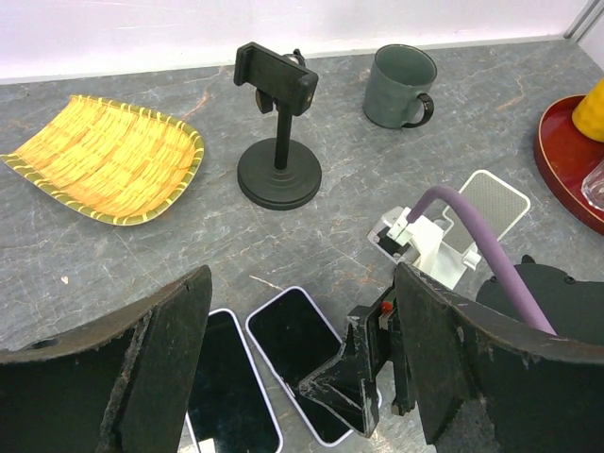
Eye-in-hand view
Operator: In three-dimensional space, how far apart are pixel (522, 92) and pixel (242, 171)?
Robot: approximately 0.527m
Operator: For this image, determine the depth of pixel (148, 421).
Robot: approximately 0.090m
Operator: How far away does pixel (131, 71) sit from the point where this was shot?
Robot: approximately 0.567m
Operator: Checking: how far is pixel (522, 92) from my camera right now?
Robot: approximately 0.652m
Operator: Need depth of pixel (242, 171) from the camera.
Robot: approximately 0.477m
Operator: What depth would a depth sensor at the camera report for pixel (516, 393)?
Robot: approximately 0.064m
